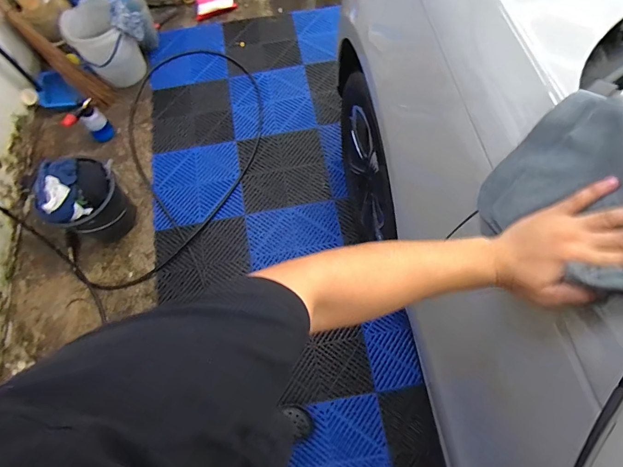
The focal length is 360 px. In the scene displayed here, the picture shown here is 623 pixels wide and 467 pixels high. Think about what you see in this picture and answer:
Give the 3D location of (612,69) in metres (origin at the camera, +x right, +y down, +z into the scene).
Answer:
(0.398, -0.217, 0.481)

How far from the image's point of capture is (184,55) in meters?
1.731

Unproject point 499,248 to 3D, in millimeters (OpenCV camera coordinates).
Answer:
(215, 17, 414)

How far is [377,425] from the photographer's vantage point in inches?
48.62

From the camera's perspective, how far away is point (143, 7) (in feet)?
5.448

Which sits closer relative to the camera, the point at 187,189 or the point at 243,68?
the point at 187,189

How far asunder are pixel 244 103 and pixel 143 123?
45.9cm

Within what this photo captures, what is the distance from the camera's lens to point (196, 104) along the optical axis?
5.492 ft

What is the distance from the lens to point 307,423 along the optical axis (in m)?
1.230

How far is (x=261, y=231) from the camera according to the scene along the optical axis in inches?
58.61

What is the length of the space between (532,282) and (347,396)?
1029 mm

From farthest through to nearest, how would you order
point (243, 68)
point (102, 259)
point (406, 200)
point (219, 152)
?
point (243, 68) → point (219, 152) → point (102, 259) → point (406, 200)

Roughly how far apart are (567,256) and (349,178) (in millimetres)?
1107

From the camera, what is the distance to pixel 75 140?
65.99 inches

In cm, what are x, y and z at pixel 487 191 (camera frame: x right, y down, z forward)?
(23.9, -5.6, 49.1)

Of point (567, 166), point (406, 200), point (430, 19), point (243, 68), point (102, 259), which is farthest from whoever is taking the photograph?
point (243, 68)

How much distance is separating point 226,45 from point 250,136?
573 mm

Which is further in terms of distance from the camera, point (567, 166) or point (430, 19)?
point (430, 19)

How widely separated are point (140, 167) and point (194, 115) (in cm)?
33.6

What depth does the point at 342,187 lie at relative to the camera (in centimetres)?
151.1

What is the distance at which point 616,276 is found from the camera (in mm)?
341

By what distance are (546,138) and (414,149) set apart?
0.773 meters

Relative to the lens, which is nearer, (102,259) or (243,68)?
(102,259)
